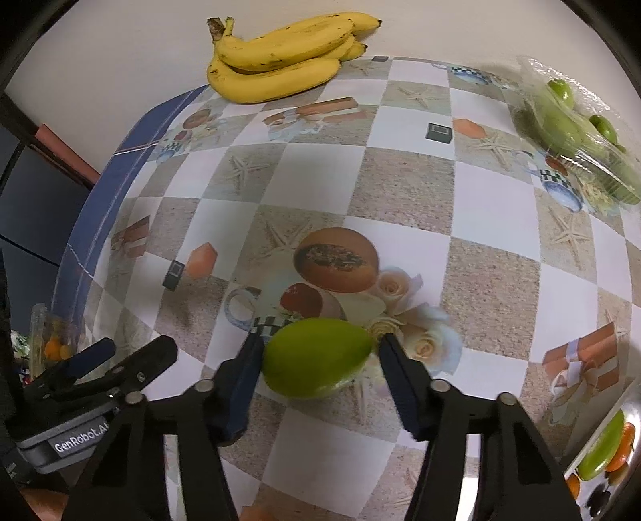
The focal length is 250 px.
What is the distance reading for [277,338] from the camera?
4.36 inches

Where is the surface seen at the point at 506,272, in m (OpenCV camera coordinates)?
(0.109, -0.002, 0.113)

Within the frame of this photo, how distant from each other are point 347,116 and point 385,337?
0.591 ft

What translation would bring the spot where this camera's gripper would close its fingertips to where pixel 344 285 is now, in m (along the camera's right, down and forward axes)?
(0.013, -0.031, 0.010)

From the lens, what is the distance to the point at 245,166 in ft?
0.620

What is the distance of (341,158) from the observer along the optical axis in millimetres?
165

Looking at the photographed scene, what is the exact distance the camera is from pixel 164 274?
181 millimetres

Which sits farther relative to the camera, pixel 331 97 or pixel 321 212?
pixel 331 97

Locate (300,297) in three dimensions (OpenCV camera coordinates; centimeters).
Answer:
(-1.1, 1.3, 14.4)

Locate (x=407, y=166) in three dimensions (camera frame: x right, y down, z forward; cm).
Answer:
(6.0, -7.4, 14.9)

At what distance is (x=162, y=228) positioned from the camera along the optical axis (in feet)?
0.654

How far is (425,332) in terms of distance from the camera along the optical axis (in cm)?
12.0

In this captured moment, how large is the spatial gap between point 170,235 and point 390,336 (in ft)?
0.651

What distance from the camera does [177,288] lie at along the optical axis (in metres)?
0.172

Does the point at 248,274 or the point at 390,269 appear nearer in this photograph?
the point at 390,269

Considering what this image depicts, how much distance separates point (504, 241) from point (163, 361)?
0.212 meters

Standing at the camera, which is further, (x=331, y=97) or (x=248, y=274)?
(x=331, y=97)

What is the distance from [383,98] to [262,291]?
0.199m

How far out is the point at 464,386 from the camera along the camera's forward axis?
0.343 ft

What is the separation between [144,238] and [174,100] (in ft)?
1.170

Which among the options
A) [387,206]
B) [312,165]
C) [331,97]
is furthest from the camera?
[331,97]

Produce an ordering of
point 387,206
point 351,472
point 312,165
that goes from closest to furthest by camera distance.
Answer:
point 351,472 < point 387,206 < point 312,165

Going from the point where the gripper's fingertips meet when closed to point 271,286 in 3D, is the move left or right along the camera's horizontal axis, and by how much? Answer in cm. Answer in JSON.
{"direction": "left", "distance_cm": 3.1}

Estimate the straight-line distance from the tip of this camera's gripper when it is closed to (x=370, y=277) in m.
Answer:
0.046

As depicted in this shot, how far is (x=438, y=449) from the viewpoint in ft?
0.154

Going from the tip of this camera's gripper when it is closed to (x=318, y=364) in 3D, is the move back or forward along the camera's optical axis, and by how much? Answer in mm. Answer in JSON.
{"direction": "back", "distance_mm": 28}

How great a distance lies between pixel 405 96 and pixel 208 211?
206mm
